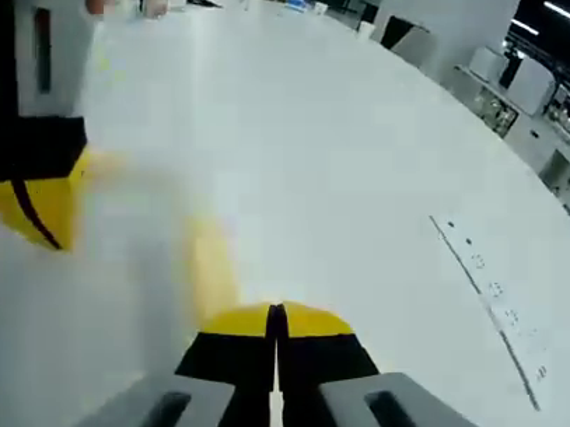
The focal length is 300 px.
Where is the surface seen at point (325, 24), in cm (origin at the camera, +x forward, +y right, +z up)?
(119.8, 20.5, 89.9)

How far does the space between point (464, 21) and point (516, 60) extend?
66.9 centimetres

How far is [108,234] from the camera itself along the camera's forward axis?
20.8 cm

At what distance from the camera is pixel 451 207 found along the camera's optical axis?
1.224ft

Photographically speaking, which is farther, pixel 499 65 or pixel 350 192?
pixel 499 65

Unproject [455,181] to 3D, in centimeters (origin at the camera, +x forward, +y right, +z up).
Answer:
(43.5, 28.7, 4.6)

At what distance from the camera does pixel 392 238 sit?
0.980ft

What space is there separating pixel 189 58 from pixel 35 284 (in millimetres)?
483

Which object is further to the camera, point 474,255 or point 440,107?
point 440,107

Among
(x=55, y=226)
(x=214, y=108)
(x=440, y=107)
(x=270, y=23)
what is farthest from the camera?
(x=270, y=23)

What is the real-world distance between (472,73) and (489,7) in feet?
3.330

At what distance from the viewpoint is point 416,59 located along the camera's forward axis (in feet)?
5.412

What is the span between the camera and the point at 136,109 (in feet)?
1.080

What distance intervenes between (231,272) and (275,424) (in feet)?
0.392

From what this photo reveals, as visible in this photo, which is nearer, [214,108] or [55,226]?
[55,226]

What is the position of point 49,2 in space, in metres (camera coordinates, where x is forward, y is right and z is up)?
(0.043, -0.063, 0.053)

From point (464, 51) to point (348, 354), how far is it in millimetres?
3306

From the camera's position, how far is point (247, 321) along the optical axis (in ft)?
0.325

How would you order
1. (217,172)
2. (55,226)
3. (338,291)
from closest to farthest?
(55,226), (338,291), (217,172)

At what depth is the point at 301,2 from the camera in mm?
1306

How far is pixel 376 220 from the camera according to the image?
310mm

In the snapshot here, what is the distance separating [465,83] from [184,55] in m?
2.983

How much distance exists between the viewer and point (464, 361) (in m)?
0.211
